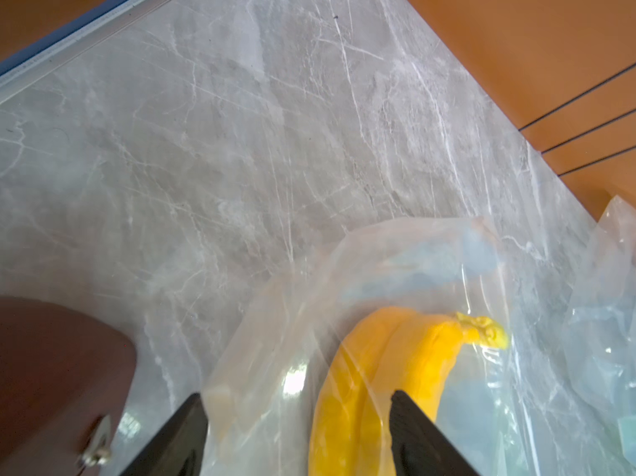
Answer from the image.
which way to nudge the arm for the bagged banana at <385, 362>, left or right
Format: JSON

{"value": "right"}

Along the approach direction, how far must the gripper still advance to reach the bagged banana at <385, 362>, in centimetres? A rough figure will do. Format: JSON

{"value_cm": 5}

